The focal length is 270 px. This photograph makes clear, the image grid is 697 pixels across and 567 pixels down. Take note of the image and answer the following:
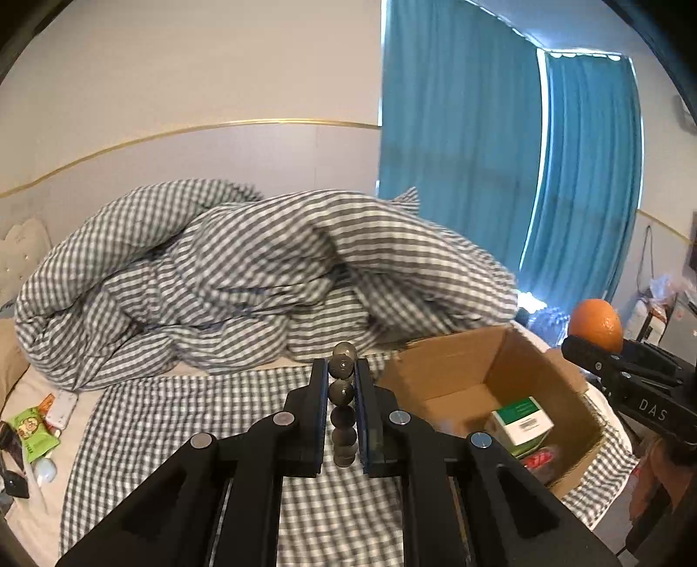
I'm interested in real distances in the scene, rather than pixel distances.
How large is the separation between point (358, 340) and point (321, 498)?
0.326 m

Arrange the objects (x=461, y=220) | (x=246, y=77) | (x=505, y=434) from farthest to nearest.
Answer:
1. (x=461, y=220)
2. (x=246, y=77)
3. (x=505, y=434)

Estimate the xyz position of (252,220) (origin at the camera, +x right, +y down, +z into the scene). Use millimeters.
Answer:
(-145, -131, 423)

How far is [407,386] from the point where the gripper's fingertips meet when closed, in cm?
22.3

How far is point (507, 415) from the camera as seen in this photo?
327 millimetres

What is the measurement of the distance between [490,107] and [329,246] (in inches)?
70.92

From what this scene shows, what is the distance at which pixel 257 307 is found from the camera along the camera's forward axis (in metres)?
0.495

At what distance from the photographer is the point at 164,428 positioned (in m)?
0.375

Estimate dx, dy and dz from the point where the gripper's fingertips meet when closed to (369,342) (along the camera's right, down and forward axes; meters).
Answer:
(0.066, 0.057, 0.435)

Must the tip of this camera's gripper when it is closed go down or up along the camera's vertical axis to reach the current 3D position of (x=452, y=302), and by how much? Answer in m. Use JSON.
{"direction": "up", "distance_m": 0.030}

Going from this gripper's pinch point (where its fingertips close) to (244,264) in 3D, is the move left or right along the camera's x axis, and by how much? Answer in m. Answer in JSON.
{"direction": "left", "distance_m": 0.162}

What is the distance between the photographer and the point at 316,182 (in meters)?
1.243

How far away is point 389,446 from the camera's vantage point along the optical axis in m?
0.069

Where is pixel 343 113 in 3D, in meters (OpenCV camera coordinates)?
(0.027, -0.906, 1.090)

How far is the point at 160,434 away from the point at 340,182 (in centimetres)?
127.6

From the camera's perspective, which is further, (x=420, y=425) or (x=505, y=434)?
(x=505, y=434)

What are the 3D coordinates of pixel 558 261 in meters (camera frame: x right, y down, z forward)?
(1.874, -0.319, 1.711)

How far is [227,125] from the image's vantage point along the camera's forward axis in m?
0.976

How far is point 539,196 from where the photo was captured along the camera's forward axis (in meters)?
1.710

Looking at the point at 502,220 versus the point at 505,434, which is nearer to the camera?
the point at 505,434

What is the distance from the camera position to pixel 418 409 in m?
0.290

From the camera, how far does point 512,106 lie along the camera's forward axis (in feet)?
4.208

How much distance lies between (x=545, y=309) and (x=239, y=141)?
2.152 m

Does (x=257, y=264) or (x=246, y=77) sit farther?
(x=246, y=77)

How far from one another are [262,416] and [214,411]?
9.2cm

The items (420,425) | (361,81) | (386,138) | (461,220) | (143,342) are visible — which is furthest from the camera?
(461,220)

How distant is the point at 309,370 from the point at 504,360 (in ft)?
1.265
